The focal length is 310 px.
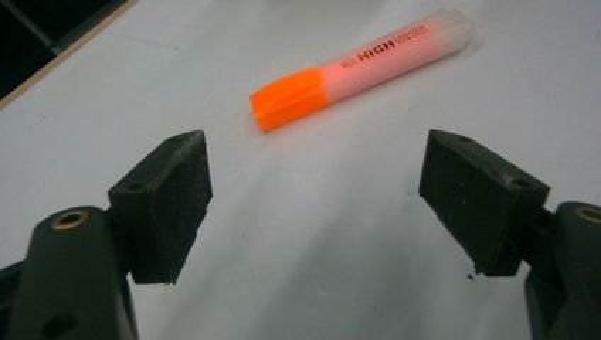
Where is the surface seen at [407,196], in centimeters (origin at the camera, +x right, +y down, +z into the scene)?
(4.4, 1.0, 12.6)

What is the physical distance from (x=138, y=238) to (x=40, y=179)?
7.91 inches

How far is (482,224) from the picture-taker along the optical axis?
7.9 cm

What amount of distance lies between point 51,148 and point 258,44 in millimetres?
177

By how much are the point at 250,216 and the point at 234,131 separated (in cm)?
6.0

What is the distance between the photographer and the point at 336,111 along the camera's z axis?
0.541 feet

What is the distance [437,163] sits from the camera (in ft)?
0.316

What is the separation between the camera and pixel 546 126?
0.125 meters

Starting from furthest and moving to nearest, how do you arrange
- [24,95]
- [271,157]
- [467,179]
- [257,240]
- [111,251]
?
[24,95] > [271,157] > [257,240] > [467,179] > [111,251]

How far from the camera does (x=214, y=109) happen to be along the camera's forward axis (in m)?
0.198

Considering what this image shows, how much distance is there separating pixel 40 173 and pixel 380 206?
23.7 centimetres

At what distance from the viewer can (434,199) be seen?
100 mm

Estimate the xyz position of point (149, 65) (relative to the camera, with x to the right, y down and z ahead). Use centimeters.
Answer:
(-12.9, -8.9, 26.0)

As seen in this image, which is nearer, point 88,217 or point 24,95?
point 88,217

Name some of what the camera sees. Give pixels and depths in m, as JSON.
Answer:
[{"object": "orange highlighter", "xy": [362, 67], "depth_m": 0.159}]

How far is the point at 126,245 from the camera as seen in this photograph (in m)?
0.074

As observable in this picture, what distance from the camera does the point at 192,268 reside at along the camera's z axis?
13.8 cm

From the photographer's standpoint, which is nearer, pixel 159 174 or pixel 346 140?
pixel 159 174
